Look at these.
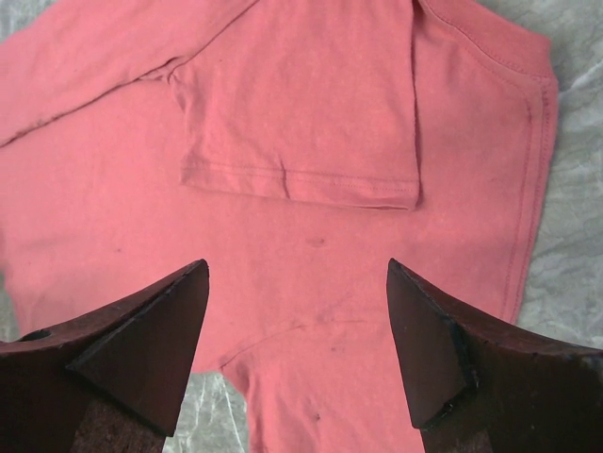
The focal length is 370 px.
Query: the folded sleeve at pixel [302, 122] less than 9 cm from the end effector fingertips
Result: No
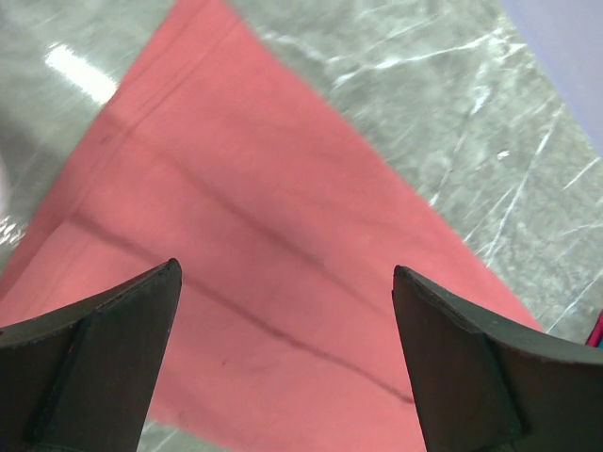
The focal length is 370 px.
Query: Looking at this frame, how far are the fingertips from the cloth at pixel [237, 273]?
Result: Around 14.9 cm to the cloth at pixel [237, 273].
